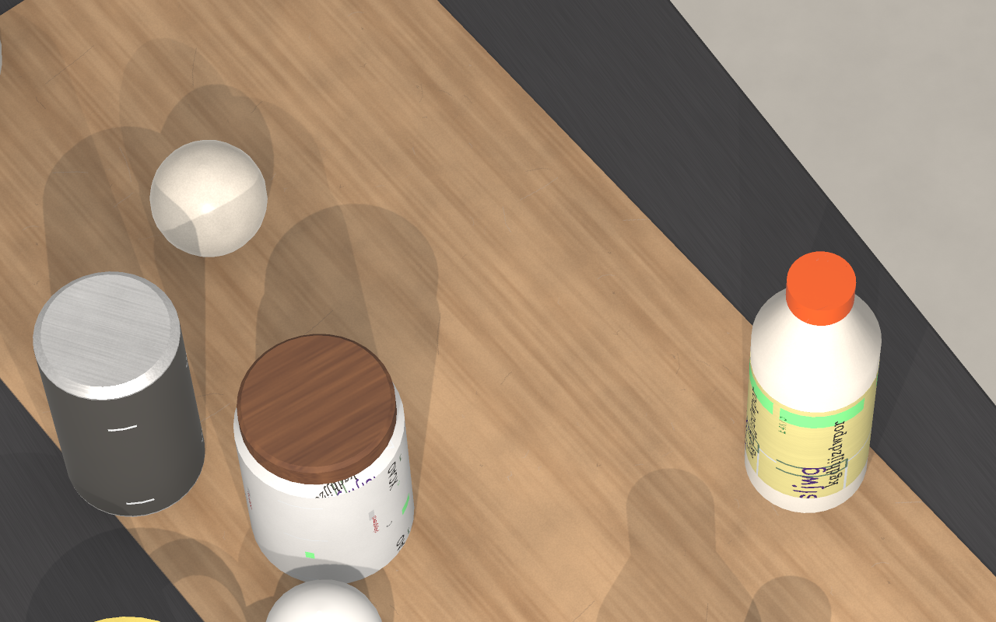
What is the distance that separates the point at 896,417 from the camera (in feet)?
5.812

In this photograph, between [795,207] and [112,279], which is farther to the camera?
[795,207]

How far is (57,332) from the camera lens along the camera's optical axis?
1665mm

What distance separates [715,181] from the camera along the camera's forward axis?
1.841 meters

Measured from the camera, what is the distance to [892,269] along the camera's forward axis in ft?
9.354

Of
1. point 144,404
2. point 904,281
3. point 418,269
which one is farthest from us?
point 904,281

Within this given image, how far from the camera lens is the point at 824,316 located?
5.299 ft

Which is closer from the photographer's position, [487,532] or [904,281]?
[487,532]

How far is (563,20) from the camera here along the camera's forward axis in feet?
6.209

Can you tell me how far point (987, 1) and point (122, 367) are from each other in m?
1.456

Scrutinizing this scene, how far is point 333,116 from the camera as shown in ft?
6.118

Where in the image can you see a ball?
(208,198)

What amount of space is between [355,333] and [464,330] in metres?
0.053

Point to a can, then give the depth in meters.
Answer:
[120, 393], 1.652 meters

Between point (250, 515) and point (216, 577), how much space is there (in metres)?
0.037

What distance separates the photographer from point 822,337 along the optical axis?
1629mm

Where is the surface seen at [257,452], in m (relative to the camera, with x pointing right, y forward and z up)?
(-0.106, 1.643, -0.063)

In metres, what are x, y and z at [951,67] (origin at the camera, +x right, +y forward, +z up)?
(0.357, 2.943, 0.192)

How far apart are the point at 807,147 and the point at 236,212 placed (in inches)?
46.62
